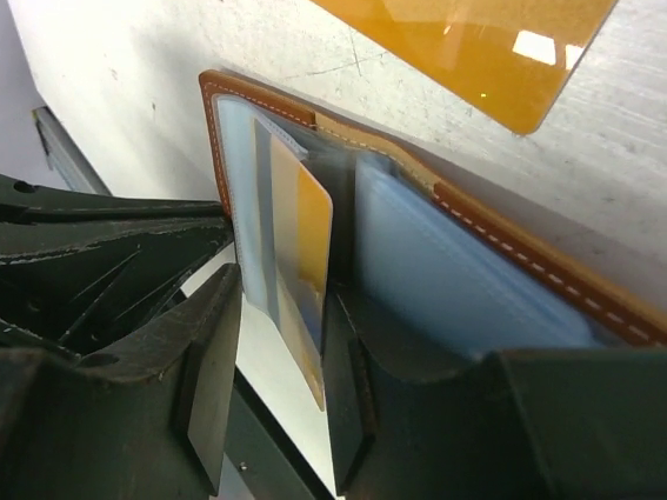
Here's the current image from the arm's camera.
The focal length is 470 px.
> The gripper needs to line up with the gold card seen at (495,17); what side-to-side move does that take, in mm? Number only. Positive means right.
38
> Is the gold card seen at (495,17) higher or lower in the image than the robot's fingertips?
higher
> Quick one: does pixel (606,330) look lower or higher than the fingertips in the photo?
lower
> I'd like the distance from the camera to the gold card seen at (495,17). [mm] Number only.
77
